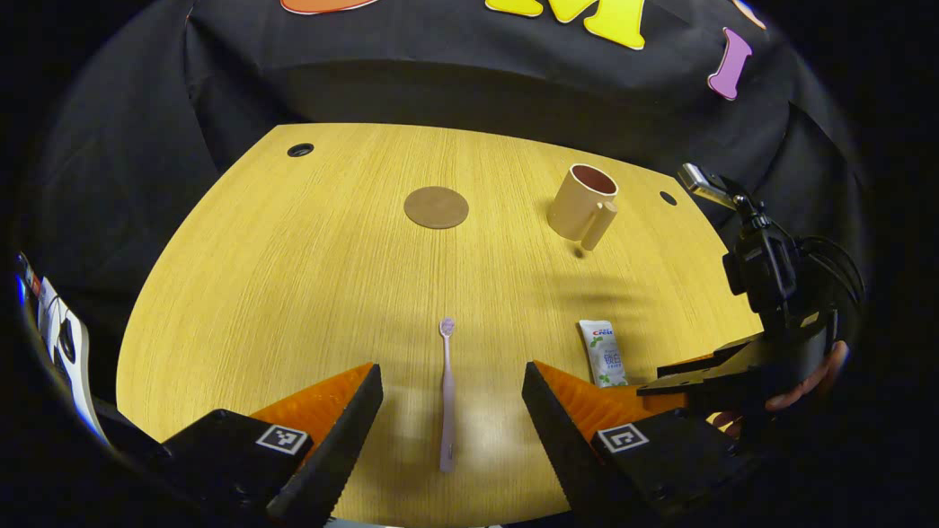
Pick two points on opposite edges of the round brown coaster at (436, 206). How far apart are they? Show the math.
Real size ≈ 9.3 cm
Edges: (403, 207), (469, 207)
Apparent size = 469 - 403 = 66 px
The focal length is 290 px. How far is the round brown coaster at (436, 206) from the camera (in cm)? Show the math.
Distance = focal length * real size / apparent size = 290 * 9.3 / 66 = 40.9 cm
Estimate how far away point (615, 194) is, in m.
0.324
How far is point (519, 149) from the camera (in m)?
0.566
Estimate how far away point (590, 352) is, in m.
0.269
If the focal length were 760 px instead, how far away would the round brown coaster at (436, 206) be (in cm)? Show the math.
Distance = focal length * real size / apparent size = 760 * 9.3 / 66 = 107.1 cm
